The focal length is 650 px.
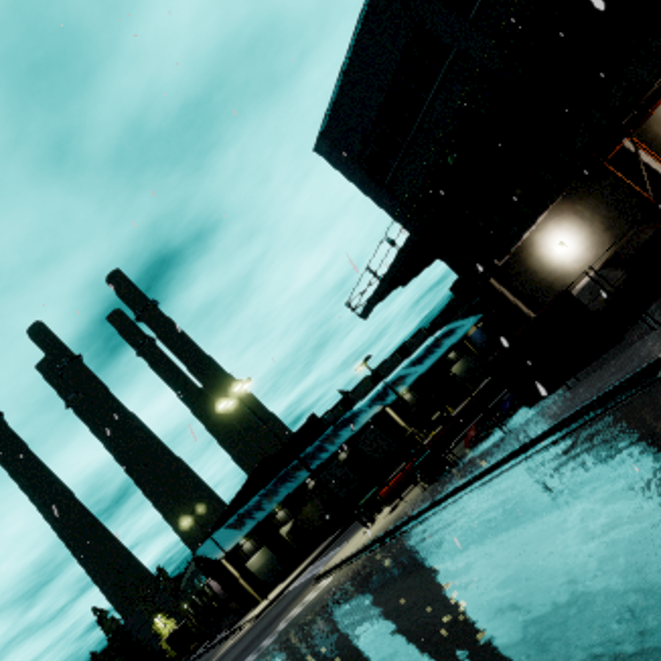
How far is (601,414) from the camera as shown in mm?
15144

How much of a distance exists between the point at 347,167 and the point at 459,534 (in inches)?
831

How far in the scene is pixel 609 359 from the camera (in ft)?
65.5

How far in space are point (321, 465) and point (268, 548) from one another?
10.2m

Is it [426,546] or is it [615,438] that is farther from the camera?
[426,546]

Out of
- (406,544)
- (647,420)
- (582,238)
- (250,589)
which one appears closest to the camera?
(647,420)

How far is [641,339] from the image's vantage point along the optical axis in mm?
18637

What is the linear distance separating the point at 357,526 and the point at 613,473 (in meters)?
36.7

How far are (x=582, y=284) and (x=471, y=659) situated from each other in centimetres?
1707

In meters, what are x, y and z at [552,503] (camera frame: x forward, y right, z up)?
(11.93, 3.80, -3.14)

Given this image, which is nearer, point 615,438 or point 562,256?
point 615,438

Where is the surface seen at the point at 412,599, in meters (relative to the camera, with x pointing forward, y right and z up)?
(13.73, 1.72, -5.82)

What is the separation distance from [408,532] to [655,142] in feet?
48.7

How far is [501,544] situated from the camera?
12131mm

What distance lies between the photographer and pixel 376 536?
88.6 feet

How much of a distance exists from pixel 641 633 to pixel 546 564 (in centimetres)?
347

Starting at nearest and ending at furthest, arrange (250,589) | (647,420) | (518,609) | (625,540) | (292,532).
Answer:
(625,540) < (518,609) < (647,420) < (250,589) < (292,532)

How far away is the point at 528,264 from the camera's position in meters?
29.5

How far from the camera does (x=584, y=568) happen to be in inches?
325

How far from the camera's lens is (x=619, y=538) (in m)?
8.31

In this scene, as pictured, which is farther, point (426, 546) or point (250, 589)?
point (250, 589)

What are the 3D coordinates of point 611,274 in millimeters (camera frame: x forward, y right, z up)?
(23123, 8630, 1471)

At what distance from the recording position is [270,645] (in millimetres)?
26236
